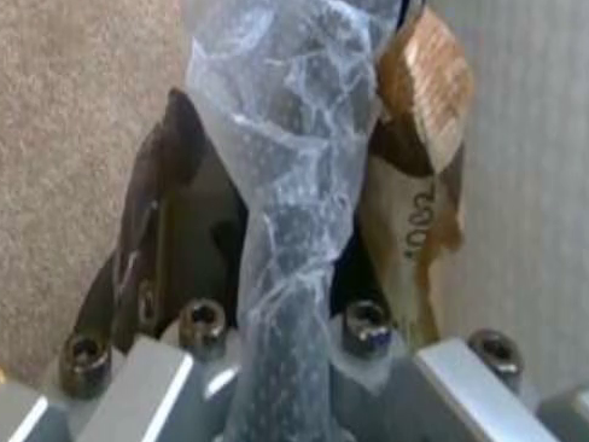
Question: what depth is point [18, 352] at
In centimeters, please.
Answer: Approximately 32.3 centimeters.

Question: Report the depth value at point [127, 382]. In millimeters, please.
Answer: Roughly 84 millimeters from the viewpoint.

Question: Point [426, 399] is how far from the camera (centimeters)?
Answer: Close to 9.0 centimeters.

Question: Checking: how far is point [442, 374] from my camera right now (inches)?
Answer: It's roughly 3.5 inches from the lens.

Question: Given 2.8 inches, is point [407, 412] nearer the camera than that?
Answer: No

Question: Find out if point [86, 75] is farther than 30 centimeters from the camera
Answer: Yes

